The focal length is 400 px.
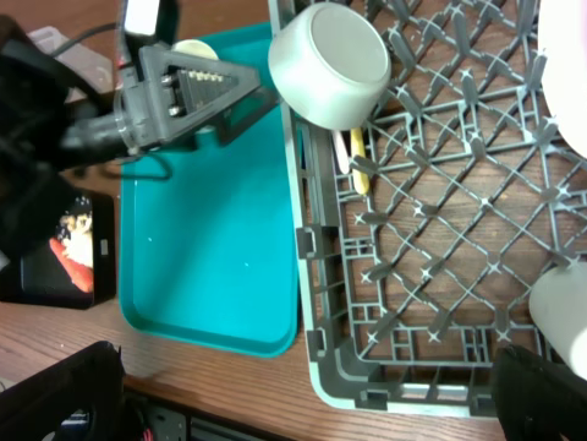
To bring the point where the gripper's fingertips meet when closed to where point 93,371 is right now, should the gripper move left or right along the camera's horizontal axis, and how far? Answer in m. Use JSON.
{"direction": "left", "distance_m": 0.045}

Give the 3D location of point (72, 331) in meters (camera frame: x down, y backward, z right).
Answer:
(0.187, -0.680, -0.373)

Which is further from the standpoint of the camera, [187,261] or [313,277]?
[187,261]

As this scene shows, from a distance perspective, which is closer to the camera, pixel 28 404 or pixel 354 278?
pixel 28 404

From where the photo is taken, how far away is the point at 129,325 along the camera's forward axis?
0.616 m

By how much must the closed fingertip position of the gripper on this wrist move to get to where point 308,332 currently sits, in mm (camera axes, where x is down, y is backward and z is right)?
(68, -270, 11)

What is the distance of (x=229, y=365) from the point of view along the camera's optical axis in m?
0.528

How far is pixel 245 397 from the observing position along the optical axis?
51.5 centimetres

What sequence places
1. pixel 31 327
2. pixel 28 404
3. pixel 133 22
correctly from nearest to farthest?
pixel 28 404, pixel 133 22, pixel 31 327

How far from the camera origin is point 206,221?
547 millimetres

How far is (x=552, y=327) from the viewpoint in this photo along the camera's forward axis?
0.964ft

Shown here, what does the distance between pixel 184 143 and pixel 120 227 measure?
0.335 meters

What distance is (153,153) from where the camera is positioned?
59.2cm

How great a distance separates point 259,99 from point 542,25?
239mm

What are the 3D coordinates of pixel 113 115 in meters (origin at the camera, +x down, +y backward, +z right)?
(-0.082, -0.313, -0.141)

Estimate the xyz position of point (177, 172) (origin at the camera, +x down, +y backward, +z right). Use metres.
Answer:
(-0.069, -0.571, -0.164)

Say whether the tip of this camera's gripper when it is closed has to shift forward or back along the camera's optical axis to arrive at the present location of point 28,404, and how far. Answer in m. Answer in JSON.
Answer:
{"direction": "back", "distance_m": 0.029}

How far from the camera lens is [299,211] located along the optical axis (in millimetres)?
370

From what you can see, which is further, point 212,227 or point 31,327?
point 31,327

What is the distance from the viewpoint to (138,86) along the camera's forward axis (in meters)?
0.287

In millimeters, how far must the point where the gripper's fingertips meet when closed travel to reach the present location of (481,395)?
291

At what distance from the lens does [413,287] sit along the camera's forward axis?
405 millimetres

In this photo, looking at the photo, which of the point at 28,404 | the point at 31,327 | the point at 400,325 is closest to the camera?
the point at 28,404

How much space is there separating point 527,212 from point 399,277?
0.448 feet

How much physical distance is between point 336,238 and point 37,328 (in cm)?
61.4

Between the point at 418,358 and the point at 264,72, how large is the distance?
1.253 feet

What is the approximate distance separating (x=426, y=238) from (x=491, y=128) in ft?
0.408
